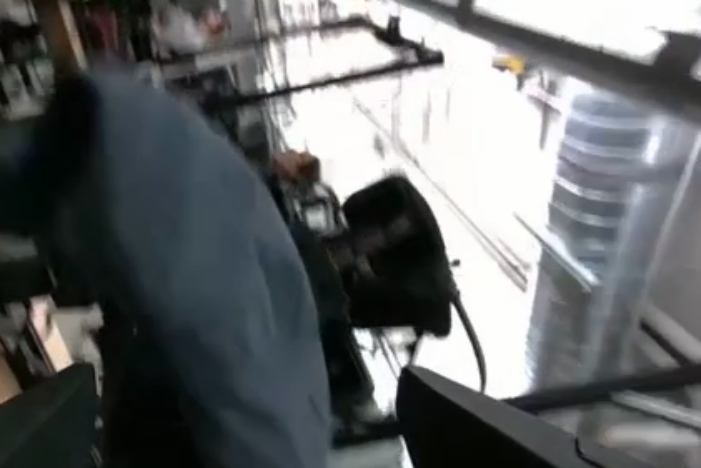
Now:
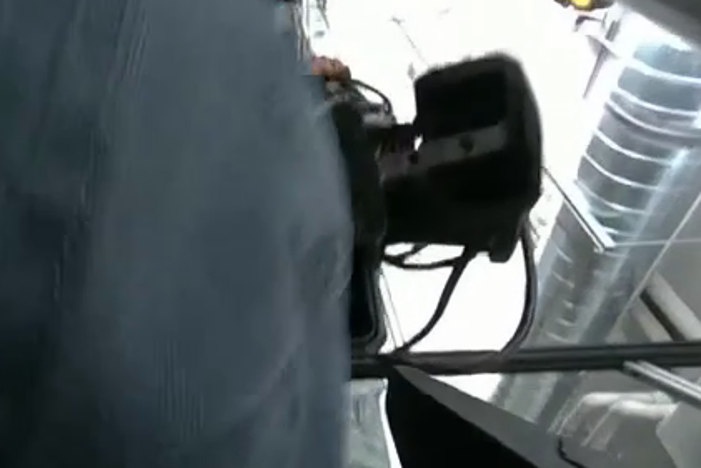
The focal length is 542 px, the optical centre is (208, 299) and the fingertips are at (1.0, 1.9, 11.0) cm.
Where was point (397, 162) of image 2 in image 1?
[344, 255]
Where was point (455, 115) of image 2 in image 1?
[372, 218]
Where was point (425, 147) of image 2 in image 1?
[360, 240]
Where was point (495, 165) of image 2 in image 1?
[409, 245]
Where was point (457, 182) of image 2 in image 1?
[388, 261]
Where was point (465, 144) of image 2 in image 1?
[384, 234]
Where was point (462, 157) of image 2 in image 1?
[385, 243]
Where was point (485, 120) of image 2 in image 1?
[393, 216]
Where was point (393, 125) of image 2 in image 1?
[336, 235]
